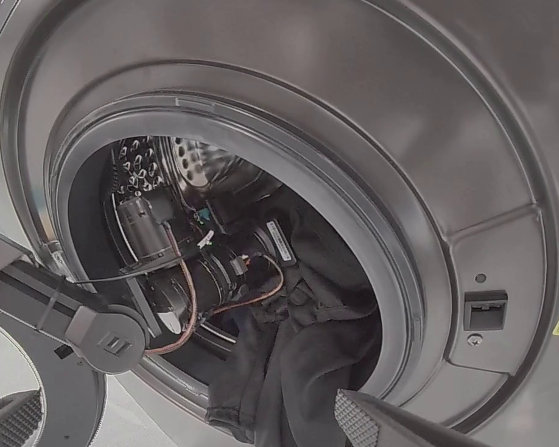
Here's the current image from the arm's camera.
Between the point at (113,28) and the point at (357,5), the one lying at greater depth is the point at (113,28).
A string stretched from the point at (352,224) to the point at (357,5) would measure 9.2 centimetres.
The nearer to the camera, of the point at (345,15) and the point at (3,133), is the point at (345,15).
The depth of the point at (86,3) is 12.3 centimetres.
